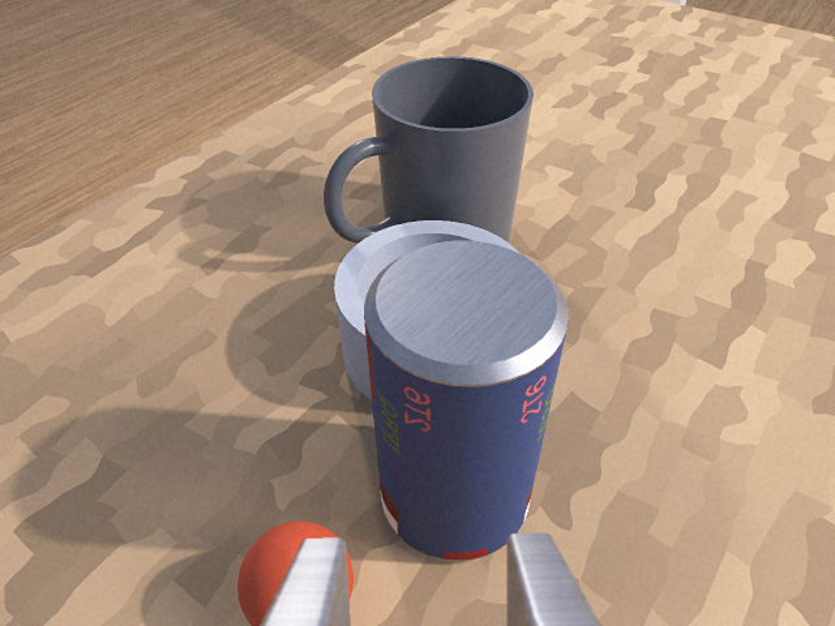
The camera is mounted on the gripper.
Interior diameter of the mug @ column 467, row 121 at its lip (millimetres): 84 mm
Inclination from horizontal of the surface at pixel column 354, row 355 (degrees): 89 deg
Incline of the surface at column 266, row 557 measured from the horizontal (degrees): 22 deg
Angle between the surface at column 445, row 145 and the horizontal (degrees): 88 deg
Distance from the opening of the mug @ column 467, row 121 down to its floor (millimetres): 95 mm
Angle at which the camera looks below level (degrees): 45 deg
